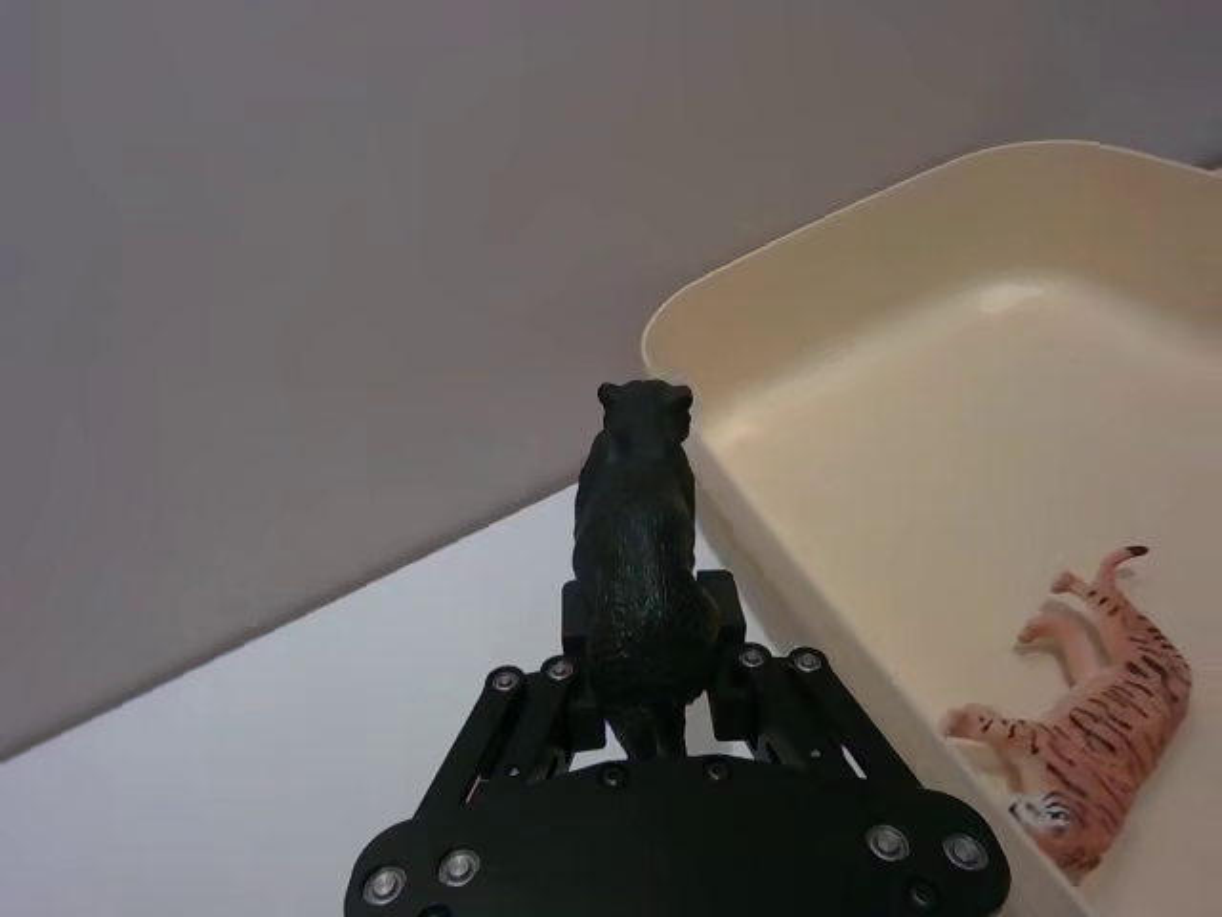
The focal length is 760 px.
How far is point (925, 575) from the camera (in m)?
0.301
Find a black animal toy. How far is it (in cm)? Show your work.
Location: (640, 554)
Opposite edges: (574, 578), (694, 563)
Size in pixels = √((694 - 574)² + (578 - 563)²) = 121 px
Actual size ≈ 2.5 cm
Distance = focal length · actual size / size in pixels = 760 · 2.5 / 121 = 15.7 cm
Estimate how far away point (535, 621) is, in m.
0.337
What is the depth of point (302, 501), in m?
0.345
